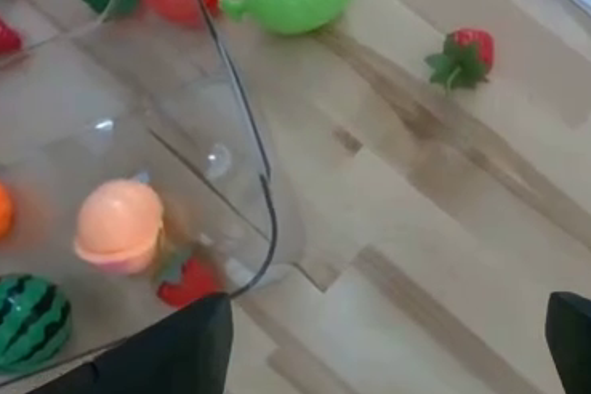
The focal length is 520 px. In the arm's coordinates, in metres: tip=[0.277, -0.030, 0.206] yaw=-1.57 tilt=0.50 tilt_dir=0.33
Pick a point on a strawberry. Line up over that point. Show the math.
Strawberry: at (462, 66)
Going straight down, the gripper lands at: (431, 296)
Gap right in the image ≈ 0.020 m
Gap up in the image ≈ 0.136 m
Image right, in the arm's axes = (cos(yaw), sin(yaw)) = (cos(-1.57), sin(-1.57)) = (0.001, -1.000)
Image up, in the arm's axes = (-sin(yaw), cos(yaw)) = (1.000, 0.001)
Move = gap right × image right + gap up × image up = 0.020 × (0.001, -1.000) + 0.136 × (1.000, 0.001) = (0.136, -0.020) m
New position = tip + move = (0.277, -0.030) + (0.136, -0.020) = (0.413, -0.050) m
Distance to move = √(0.136² + (-0.020)²) = 0.137 m
Lined up to begin with (within 0.02 m)? 0.137 ≥ 0.02, so no
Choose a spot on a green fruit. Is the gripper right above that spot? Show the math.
Green fruit: at (10, 329)
Going straight down, the gripper lands at: (431, 296)
Gap right in the image ≈ -0.234 m
Gap up in the image ≈ -0.020 m
Image right, in the arm's axes = (cos(yaw), sin(yaw)) = (cos(-1.57), sin(-1.57)) = (0.001, -1.000)
Image up, in the arm's axes = (-sin(yaw), cos(yaw)) = (1.000, 0.001)
Move = gap right × image right + gap up × image up = -0.234 × (0.001, -1.000) + (-0.020) × (1.000, 0.001) = (-0.020, 0.234) m
New position = tip + move = (0.277, -0.030) + (-0.020, 0.234) = (0.257, 0.204) m
Distance to move = √((-0.020)² + 0.234²) = 0.235 m
Lined up (within 0.02 m)? 0.235 ≥ 0.02, so no
